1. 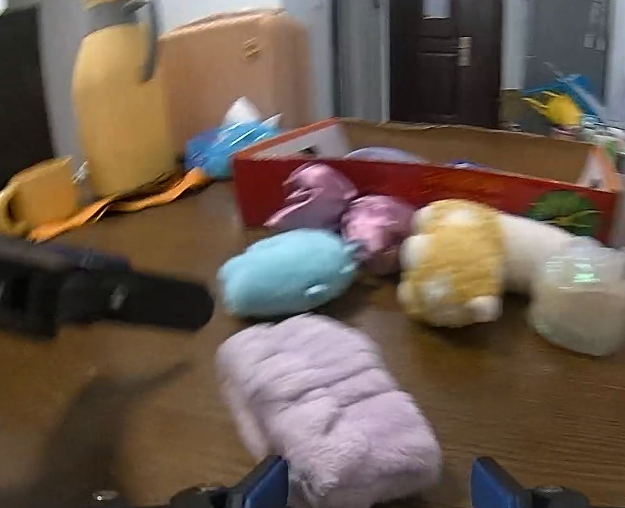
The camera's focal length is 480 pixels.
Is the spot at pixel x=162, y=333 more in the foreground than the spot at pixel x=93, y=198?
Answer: Yep.
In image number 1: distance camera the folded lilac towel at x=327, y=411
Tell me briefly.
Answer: About 14.4 centimeters.
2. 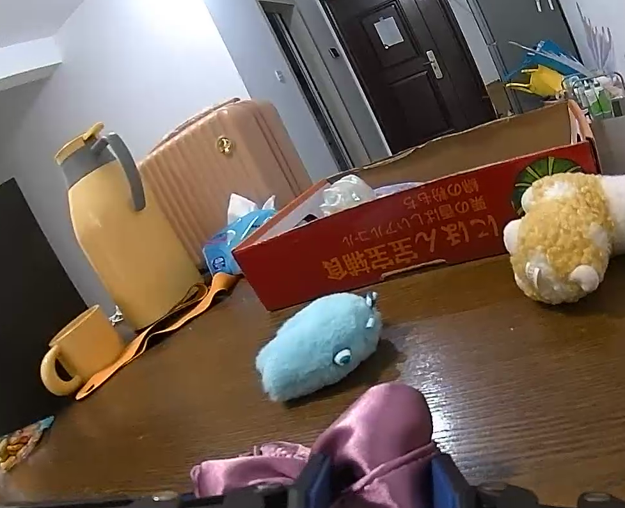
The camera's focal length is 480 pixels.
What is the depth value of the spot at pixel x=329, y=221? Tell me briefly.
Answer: 38.5 centimeters.
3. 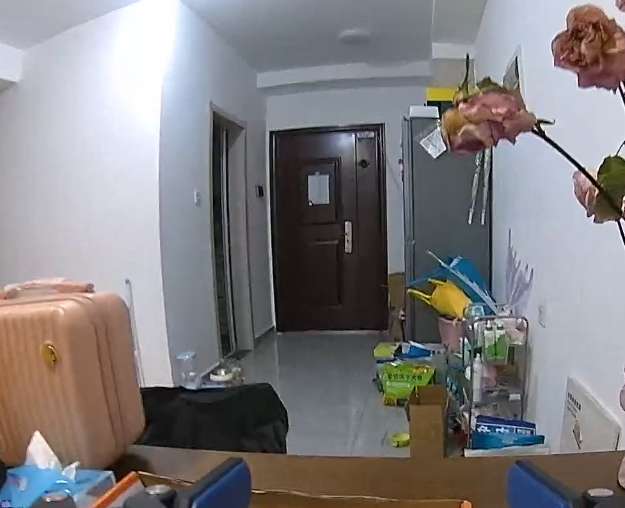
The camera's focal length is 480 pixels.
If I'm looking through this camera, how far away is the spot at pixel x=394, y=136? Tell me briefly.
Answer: That's 456.6 centimeters.
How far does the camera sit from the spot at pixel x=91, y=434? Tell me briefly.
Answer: About 51.1 centimeters from the camera.
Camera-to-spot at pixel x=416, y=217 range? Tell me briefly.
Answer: That's 292.6 centimeters.
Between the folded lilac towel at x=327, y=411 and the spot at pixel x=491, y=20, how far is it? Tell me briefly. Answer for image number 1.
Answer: Somewhere around 486.1 centimeters.
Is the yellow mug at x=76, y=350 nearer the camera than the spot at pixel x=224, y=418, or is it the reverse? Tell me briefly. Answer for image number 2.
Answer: Closer: the spot at pixel x=224, y=418
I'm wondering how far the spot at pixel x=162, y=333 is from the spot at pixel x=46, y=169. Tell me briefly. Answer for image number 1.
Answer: It comes to 41.5 centimeters.
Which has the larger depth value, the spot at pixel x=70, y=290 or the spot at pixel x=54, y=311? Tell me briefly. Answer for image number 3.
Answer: Farther: the spot at pixel x=70, y=290
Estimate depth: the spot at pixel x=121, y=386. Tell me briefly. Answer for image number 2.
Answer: Roughly 50.2 centimeters from the viewpoint.
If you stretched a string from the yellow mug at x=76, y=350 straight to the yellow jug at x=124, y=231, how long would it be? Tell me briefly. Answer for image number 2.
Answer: 17.9 centimeters or so.
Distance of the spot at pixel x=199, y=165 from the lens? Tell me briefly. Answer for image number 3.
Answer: Depth: 334.4 centimeters.
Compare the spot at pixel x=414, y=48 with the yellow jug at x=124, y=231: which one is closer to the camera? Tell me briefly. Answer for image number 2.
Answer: The yellow jug at x=124, y=231 is in front.
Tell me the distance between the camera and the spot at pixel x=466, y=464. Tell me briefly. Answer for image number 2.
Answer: 17.3 centimeters or so.
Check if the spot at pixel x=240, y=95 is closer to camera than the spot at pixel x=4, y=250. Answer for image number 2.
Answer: Nope.
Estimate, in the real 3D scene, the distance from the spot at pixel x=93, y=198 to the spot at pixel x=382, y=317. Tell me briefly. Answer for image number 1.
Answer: Estimated: 54.5 centimeters.
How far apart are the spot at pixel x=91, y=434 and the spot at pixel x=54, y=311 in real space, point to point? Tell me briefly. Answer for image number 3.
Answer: Close to 15.5 centimeters.
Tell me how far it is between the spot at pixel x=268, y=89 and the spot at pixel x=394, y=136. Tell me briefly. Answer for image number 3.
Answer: Close to 133.7 centimeters.
